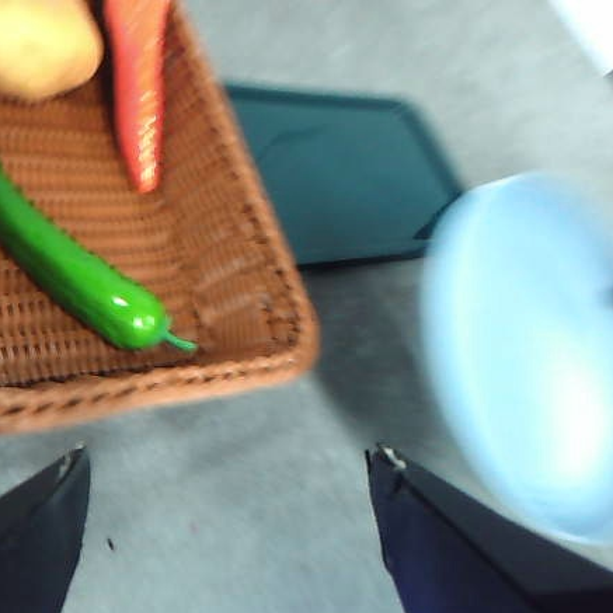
Sliding the potato away from the green pepper located at (129,316)? Push it left or right, as the camera sees it?
A) right
B) left
B) left
Splitting the photo down the middle, which half would be safe to throw away if the potato is needed, left or right?
A) right
B) left
A) right
If someone slid the green pepper located at (129,316) farther out on the gripper's same side, would it move left or right as seen by the camera?
A) left
B) right
A) left
